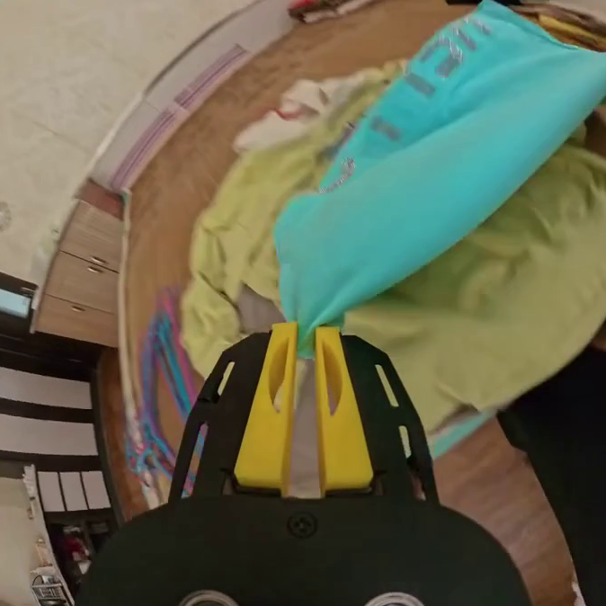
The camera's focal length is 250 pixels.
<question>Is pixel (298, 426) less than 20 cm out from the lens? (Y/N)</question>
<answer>N</answer>
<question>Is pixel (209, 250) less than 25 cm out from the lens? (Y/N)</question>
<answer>N</answer>
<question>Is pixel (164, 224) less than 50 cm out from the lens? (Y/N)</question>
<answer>N</answer>
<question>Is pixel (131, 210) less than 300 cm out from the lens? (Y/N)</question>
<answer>Y</answer>
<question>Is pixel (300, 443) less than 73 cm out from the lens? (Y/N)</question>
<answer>Y</answer>
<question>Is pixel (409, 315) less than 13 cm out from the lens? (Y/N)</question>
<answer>N</answer>
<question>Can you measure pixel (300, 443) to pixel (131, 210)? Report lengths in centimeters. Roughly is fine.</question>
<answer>181 cm</answer>
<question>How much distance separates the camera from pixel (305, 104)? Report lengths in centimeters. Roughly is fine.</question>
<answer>58 cm</answer>
